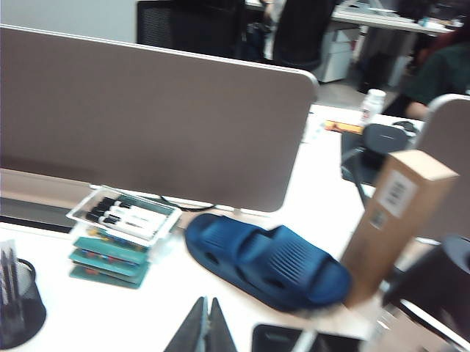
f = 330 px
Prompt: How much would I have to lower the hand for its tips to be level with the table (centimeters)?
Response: 43.3

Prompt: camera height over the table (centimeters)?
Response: 51.9

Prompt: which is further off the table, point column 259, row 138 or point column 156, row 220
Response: point column 259, row 138

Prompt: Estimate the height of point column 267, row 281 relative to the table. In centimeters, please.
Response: 5.6

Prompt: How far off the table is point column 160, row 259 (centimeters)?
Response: 0.0

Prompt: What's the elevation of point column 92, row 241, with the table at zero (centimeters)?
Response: 4.8

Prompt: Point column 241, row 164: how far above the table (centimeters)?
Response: 14.2

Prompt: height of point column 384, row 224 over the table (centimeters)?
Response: 19.6

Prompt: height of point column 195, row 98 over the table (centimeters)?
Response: 27.2

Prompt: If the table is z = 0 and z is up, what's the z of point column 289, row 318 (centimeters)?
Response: 0.0

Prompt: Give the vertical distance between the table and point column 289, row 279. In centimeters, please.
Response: 8.1

